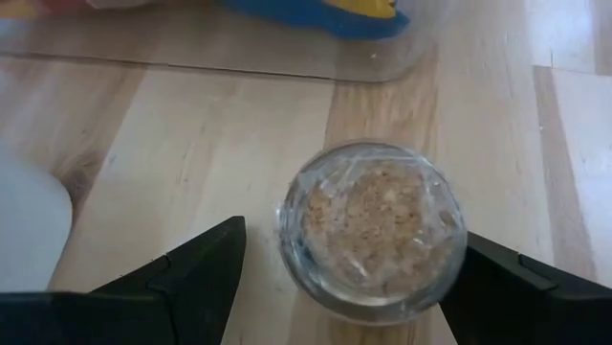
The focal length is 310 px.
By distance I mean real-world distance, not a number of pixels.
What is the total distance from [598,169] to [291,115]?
0.129 m

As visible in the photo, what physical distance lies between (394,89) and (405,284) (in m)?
0.094

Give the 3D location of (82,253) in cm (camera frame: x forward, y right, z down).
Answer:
(11.2, -8.2, 2.8)

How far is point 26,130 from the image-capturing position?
13.0 centimetres

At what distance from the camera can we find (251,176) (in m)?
0.123

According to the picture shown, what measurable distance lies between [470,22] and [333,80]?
80mm

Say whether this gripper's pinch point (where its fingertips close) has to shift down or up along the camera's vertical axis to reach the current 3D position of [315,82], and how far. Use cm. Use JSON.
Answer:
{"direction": "up", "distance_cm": 6.1}

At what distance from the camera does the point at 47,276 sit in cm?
10.7

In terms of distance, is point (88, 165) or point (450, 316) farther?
point (88, 165)

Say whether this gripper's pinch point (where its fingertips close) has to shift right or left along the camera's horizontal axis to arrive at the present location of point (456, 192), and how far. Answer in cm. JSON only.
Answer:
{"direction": "right", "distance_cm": 4.9}

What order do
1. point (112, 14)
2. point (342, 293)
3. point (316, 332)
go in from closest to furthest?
1. point (342, 293)
2. point (316, 332)
3. point (112, 14)

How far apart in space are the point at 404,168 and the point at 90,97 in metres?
0.139

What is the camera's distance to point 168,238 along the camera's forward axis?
114mm

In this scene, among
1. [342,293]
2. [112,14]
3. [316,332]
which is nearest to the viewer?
[342,293]

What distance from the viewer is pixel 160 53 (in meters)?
0.146

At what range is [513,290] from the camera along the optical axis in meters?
0.064

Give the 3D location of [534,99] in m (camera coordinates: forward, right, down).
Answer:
(0.138, 0.102, -0.035)

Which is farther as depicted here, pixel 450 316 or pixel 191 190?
pixel 191 190

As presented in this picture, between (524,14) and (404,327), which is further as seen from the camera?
(524,14)

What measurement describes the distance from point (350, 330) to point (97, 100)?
5.56 inches

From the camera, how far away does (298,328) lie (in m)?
0.103

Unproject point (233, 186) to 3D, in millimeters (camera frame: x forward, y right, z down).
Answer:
(122, -29, 4)

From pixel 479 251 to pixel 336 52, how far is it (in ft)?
0.357

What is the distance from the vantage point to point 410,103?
137mm

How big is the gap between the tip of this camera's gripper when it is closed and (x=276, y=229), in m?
0.023

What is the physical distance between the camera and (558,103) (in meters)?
0.138

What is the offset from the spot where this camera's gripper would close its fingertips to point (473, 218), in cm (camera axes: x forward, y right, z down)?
(0.8, 5.3, -0.3)
